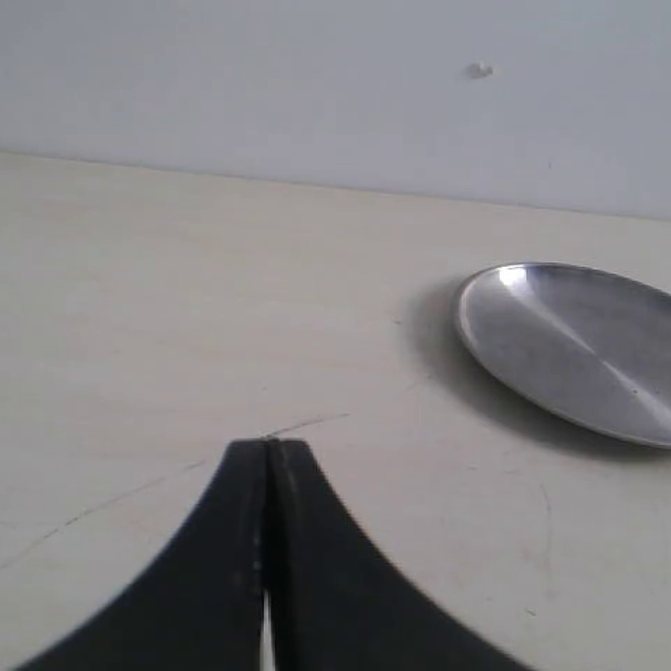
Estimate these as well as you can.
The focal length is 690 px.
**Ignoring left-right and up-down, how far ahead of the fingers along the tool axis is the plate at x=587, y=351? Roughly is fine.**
33 cm

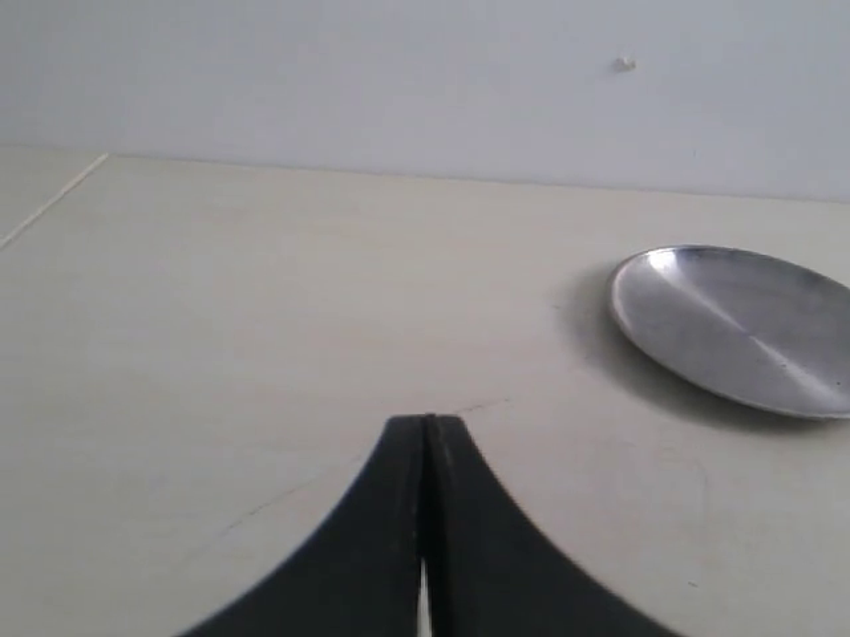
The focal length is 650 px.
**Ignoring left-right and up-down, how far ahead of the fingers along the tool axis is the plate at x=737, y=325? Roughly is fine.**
33 cm

